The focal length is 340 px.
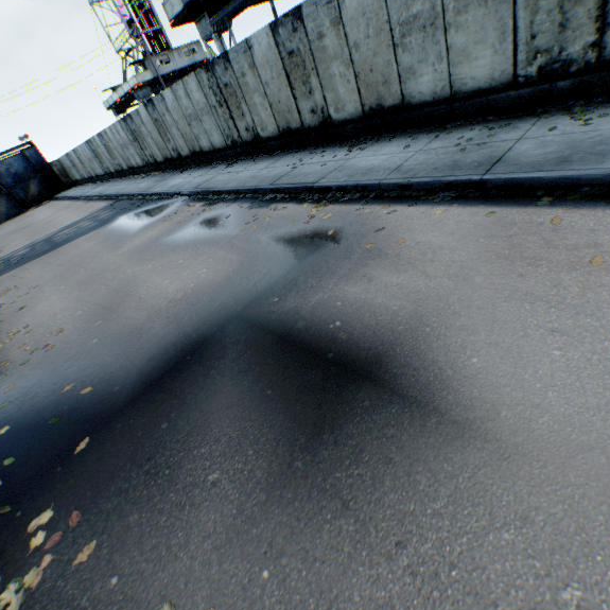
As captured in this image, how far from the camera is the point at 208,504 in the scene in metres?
2.73

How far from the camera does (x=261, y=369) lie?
3.74 meters

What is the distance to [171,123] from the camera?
16.3 m

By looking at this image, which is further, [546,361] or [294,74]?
[294,74]

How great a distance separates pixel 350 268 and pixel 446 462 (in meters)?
2.85

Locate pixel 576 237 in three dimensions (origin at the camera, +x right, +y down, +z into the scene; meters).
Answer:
(2.91, -0.74, 3.69)

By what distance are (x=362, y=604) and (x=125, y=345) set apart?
4.62m

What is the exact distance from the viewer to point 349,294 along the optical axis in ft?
14.0

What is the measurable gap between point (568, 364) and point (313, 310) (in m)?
2.52

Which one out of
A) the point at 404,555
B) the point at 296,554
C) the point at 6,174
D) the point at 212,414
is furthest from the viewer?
the point at 6,174

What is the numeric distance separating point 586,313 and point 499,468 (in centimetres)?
163

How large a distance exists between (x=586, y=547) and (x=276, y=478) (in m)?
1.89

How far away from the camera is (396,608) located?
190 centimetres

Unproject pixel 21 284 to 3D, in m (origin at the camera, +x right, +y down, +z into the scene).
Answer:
(-9.19, -0.67, 10.76)

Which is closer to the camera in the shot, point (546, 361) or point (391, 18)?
point (546, 361)

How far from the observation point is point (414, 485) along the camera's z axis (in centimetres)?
234

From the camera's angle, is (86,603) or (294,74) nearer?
(86,603)

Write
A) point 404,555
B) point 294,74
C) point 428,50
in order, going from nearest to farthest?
point 404,555
point 428,50
point 294,74

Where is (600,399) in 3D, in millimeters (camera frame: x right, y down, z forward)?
(1996, 632, 2366)

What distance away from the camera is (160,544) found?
2603 mm

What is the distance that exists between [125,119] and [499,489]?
24.4 meters

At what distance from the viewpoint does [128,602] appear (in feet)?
7.77

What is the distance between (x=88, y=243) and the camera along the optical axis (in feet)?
40.2
